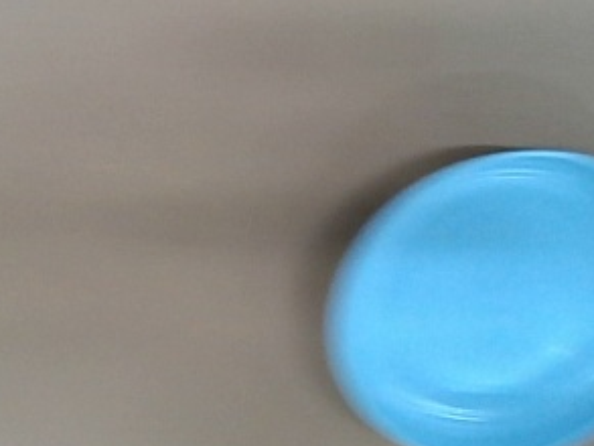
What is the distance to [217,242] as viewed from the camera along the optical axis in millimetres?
450

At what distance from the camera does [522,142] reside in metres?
0.451

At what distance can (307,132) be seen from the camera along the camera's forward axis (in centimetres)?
43.4

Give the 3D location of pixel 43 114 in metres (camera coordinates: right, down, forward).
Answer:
(-0.138, -0.059, 0.412)

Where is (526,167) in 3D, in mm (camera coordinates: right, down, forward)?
(122, -31, 446)

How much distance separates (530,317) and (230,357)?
0.584 feet

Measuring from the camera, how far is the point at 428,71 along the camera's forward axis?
43.0 cm

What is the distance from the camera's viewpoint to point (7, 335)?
0.456 meters

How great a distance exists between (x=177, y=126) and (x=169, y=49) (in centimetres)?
4.2

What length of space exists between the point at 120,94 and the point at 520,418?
30.9 cm

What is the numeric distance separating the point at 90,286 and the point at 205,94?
5.23 inches

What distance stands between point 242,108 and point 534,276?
0.643ft

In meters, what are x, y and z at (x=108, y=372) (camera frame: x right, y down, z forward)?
(-0.116, 0.091, 0.472)

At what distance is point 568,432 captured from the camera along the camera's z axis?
501 millimetres

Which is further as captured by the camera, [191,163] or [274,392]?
[274,392]

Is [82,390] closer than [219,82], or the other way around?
[219,82]

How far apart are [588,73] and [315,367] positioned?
8.92 inches

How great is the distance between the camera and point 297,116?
429 millimetres

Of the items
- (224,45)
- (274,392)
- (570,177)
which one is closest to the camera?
(224,45)

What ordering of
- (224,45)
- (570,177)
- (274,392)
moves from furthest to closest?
(274,392) → (570,177) → (224,45)

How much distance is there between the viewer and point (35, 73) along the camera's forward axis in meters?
0.403

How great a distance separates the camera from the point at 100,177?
16.86 inches

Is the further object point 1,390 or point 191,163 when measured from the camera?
point 1,390
